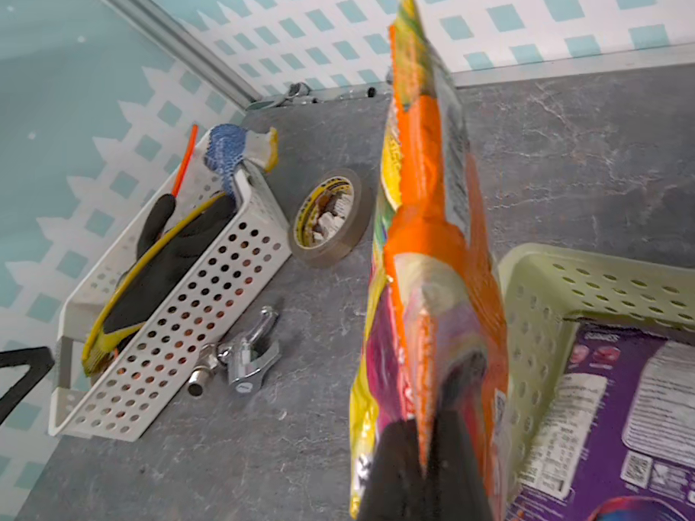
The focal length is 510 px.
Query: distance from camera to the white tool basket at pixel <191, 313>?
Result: Approximately 56.8cm
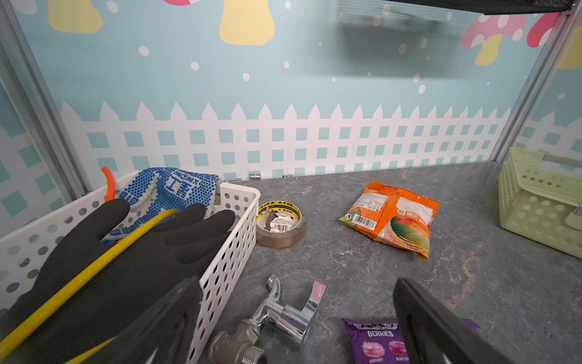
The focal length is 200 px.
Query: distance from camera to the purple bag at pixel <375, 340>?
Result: Approximately 19.3cm
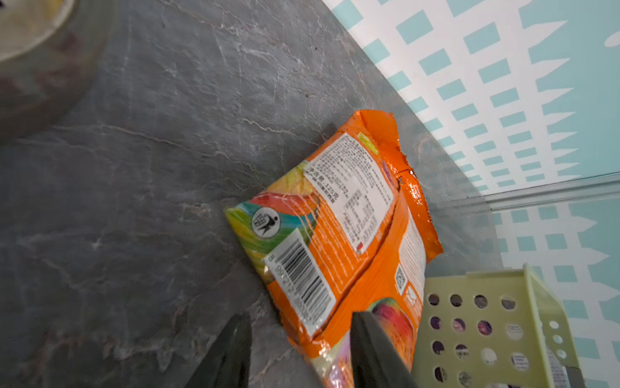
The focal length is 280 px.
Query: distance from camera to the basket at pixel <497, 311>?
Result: Approximately 18.9cm
